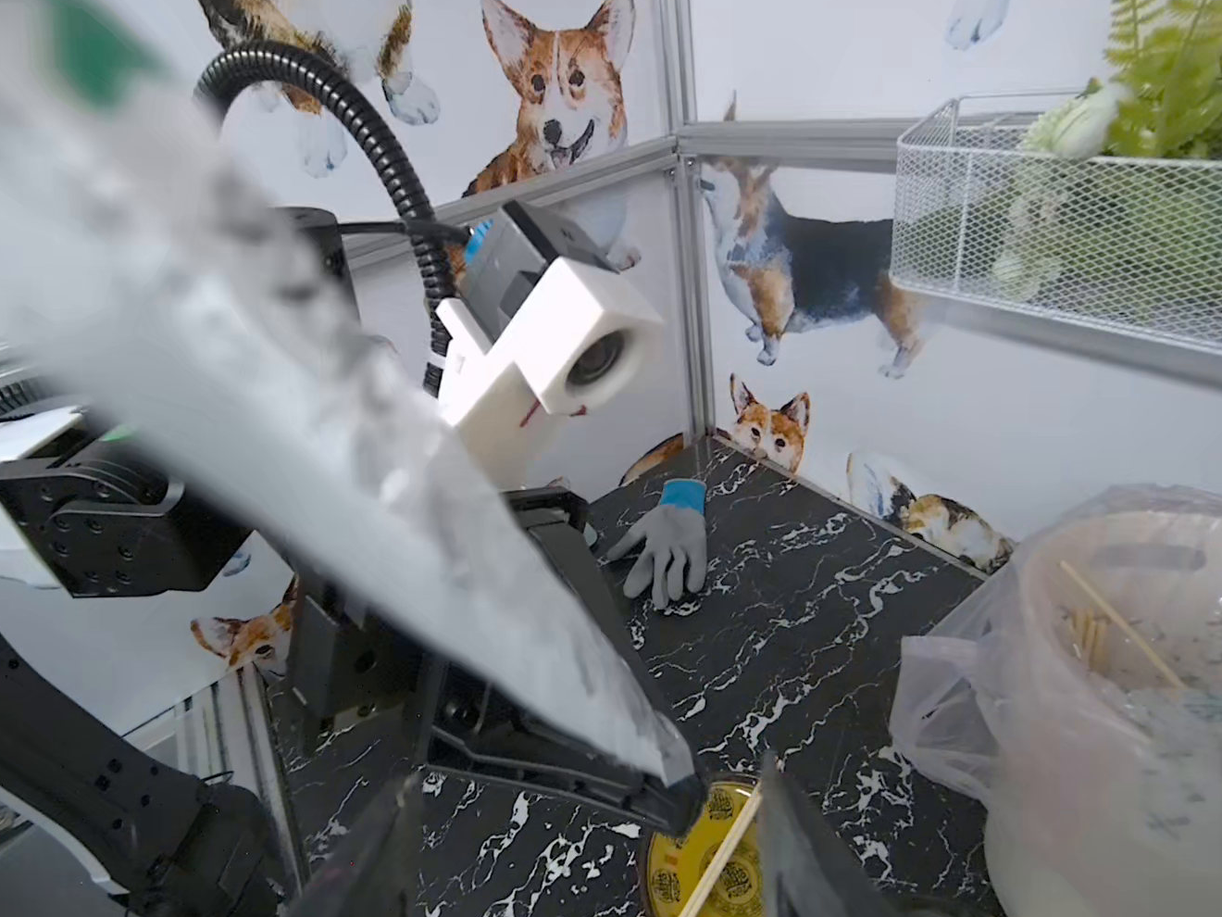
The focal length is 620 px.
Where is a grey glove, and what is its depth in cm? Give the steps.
Pixel: (674, 528)
Edge pixels: (613, 546), (705, 544)
Apparent size = sqrt((705 - 613)^2 + (546 - 544)^2) = 92 px
Real size: about 11.7 cm
Distance from the camera = focal length * real size / apparent size = 620 * 11.7 / 92 = 78.8 cm
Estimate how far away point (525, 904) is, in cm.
50.0
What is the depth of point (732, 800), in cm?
52.9
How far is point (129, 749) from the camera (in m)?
0.418
